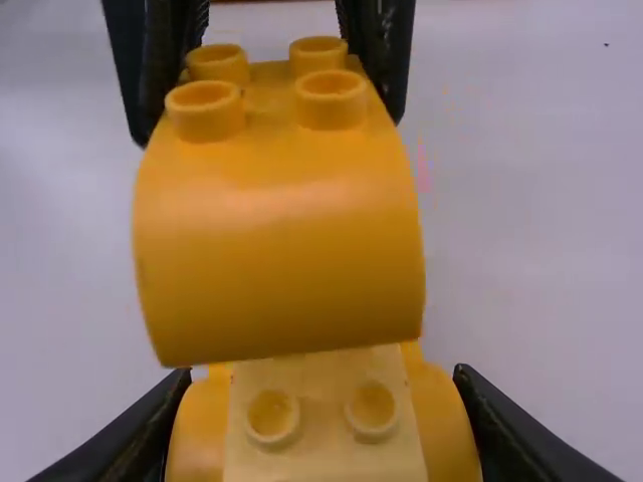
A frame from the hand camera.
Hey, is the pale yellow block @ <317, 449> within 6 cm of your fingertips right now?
Yes.
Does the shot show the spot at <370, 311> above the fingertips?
Yes.
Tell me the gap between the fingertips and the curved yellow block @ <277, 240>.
Measured from the fingertips, the curved yellow block @ <277, 240> is 61 mm away.
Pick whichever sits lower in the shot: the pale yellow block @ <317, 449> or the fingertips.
The pale yellow block @ <317, 449> is lower in the shot.
